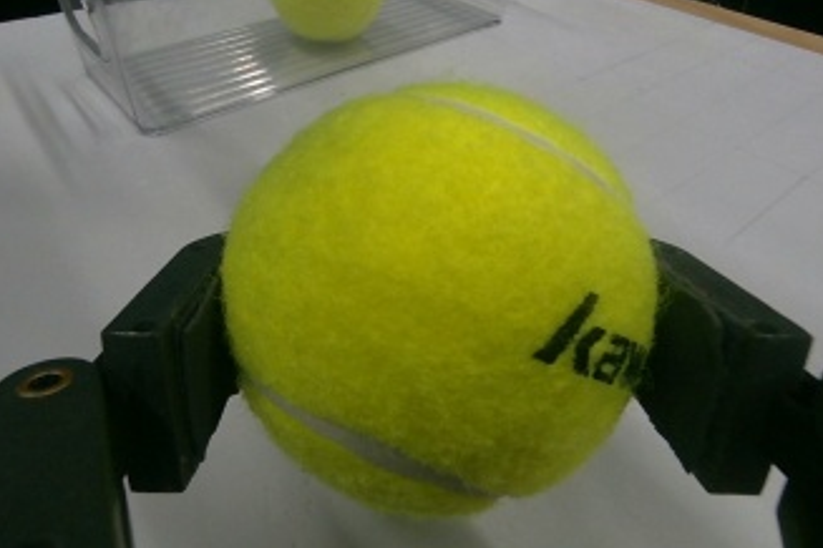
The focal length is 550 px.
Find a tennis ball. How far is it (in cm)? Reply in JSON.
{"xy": [439, 270], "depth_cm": 5.0}
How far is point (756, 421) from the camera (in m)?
0.067
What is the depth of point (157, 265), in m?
0.190
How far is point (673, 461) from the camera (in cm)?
14.0
